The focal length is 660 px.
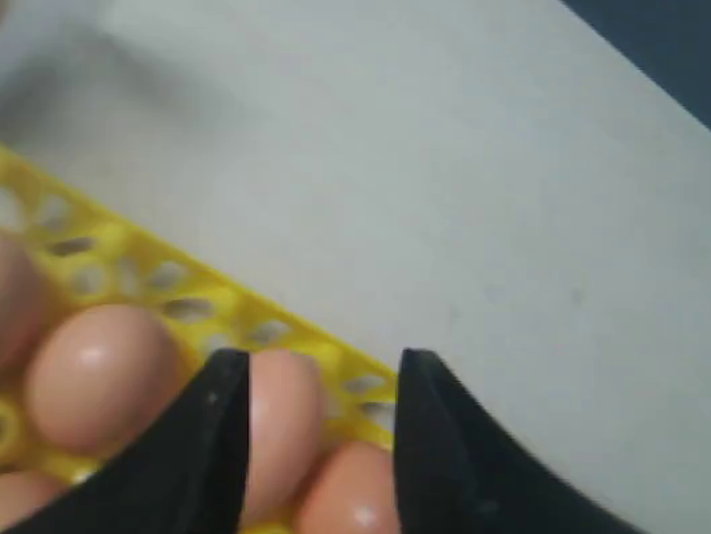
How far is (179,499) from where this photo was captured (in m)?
0.07

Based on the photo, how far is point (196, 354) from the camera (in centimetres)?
22.5

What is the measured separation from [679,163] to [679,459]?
7.54 inches

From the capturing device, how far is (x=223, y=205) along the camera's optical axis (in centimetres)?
28.9

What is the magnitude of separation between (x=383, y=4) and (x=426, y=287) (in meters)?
0.16

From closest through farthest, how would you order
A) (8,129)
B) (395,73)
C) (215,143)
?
(8,129) < (215,143) < (395,73)

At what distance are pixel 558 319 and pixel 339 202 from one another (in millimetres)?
140

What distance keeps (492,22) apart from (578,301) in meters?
0.17

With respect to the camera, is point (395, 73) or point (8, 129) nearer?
point (8, 129)

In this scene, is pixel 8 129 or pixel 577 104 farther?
pixel 577 104

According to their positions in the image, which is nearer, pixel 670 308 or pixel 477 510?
pixel 477 510

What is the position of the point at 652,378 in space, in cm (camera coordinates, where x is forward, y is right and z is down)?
(39.0, 16.8, 6.2)

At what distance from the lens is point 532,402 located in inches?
13.60

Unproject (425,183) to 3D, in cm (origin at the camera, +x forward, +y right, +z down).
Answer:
(34.5, 3.7, -4.4)

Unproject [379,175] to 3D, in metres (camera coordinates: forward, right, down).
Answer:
(0.333, 0.012, -0.046)

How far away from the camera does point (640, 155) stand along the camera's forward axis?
435mm

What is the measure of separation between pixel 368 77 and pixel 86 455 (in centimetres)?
23.2

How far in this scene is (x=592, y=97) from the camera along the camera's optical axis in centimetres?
42.5

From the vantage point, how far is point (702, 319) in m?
0.42

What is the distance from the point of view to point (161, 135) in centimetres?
28.2

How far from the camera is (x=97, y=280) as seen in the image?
0.712 ft

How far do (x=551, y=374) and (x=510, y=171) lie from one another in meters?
0.11

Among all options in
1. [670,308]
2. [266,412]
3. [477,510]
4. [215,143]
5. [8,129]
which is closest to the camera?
[477,510]
